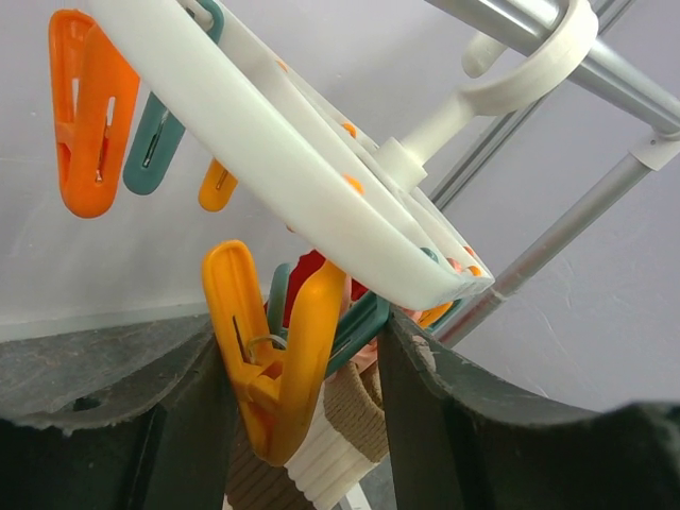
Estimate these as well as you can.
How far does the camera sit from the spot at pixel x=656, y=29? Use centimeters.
Around 62.0 cm.

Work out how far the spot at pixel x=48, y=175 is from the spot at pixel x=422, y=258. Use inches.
About 17.4 in, straight-line.

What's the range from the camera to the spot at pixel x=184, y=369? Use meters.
Somewhere near 0.089 m.

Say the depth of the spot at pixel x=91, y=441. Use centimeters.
Depth: 4.6 cm.

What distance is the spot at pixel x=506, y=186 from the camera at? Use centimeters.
Looks like 76.2 cm.

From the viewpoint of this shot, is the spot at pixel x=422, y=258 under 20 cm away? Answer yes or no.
yes

